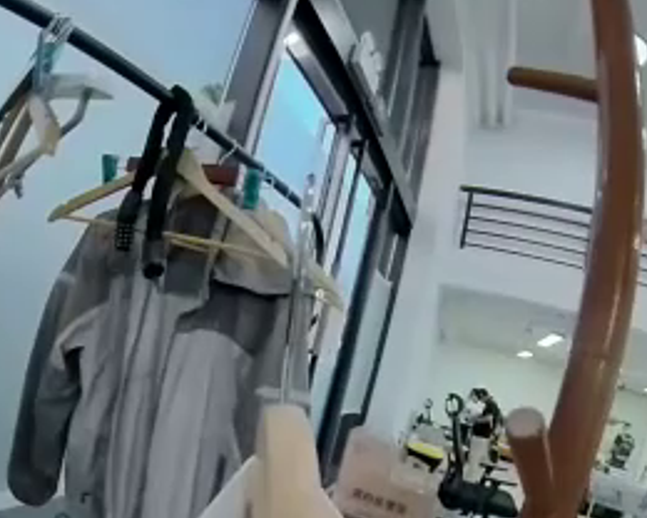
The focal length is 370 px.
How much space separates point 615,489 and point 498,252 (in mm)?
2988

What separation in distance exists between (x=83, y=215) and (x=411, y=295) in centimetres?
332.1

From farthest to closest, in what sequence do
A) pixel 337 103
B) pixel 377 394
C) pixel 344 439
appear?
pixel 377 394, pixel 344 439, pixel 337 103

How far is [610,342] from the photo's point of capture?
0.188m

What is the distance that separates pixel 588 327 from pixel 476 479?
10.309 ft

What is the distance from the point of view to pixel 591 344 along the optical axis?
191mm

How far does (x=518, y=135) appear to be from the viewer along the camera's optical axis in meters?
5.049

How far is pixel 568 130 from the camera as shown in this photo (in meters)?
4.855

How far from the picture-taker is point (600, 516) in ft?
10.319

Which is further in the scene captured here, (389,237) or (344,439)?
(389,237)

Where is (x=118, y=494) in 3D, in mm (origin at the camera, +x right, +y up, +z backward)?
(-384, -411, -531)

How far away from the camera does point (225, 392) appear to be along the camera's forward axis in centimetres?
61.3

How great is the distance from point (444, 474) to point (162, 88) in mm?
3036

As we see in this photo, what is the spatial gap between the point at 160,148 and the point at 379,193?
236.7 cm

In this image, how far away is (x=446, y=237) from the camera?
4.152 m

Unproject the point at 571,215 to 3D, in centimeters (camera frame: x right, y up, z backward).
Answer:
(304.8, 70.9, -453.4)

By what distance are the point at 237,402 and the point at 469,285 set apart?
4414 mm

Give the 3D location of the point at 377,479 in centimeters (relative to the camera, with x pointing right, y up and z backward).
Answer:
(41.6, -150.7, -231.4)

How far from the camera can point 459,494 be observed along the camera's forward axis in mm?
2297

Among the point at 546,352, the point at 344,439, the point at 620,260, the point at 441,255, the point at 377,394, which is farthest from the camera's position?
the point at 546,352

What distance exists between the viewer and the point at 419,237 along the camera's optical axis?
12.531ft

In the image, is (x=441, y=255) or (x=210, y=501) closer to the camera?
(x=210, y=501)
